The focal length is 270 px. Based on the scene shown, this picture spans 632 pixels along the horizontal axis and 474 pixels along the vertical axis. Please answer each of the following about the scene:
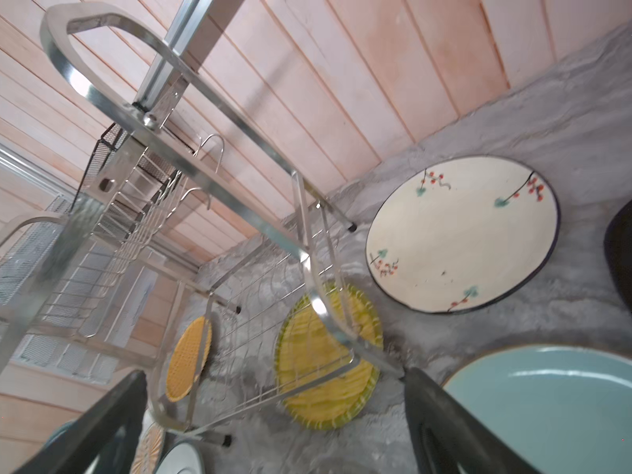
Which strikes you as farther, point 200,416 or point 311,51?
point 200,416

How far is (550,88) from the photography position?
14.85 inches

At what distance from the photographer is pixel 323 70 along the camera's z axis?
43.2 centimetres

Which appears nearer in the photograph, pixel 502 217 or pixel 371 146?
pixel 502 217

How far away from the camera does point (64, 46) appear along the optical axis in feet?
0.451

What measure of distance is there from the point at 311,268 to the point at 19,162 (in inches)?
34.02

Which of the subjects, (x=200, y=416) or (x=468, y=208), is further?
(x=200, y=416)

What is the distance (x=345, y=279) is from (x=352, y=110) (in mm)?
275

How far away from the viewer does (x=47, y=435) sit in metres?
0.519

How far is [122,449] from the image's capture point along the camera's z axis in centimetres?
7.2

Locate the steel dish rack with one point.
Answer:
(159, 205)

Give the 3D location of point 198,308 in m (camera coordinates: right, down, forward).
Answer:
(-0.346, 0.195, 0.729)

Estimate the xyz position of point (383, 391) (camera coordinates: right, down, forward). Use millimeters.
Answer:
(71, 162, 316)

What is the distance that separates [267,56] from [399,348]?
442mm

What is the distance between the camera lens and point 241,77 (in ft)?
1.454

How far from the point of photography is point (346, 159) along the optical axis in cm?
55.0

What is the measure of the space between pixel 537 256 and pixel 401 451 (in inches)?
8.47

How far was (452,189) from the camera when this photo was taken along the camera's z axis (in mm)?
380
